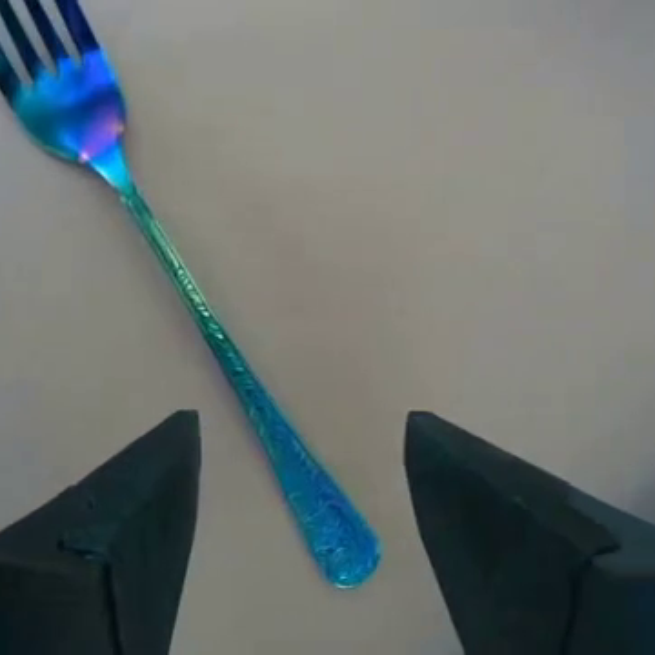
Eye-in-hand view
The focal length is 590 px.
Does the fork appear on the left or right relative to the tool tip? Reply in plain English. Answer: Going by the photo, left.
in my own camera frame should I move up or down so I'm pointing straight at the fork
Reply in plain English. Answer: Up, in the camera frame.
